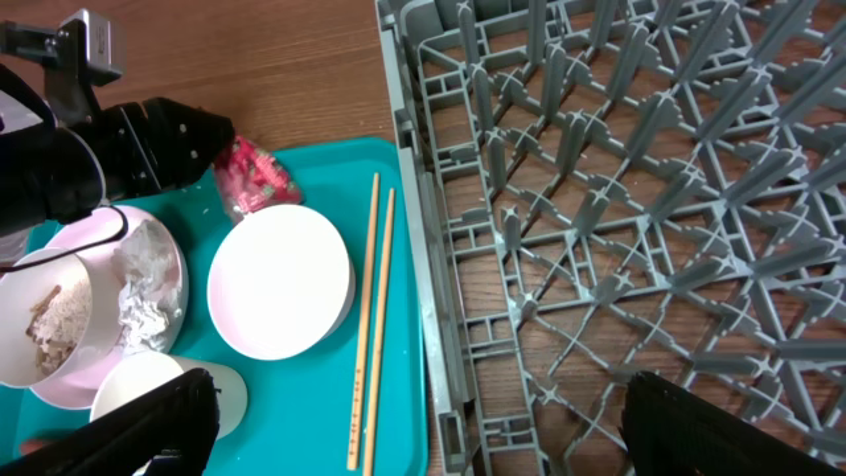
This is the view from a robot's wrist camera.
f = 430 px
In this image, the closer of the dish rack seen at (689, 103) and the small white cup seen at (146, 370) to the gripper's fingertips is the small white cup.
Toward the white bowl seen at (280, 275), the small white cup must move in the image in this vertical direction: up.
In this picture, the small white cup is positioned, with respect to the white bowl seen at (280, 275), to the left.
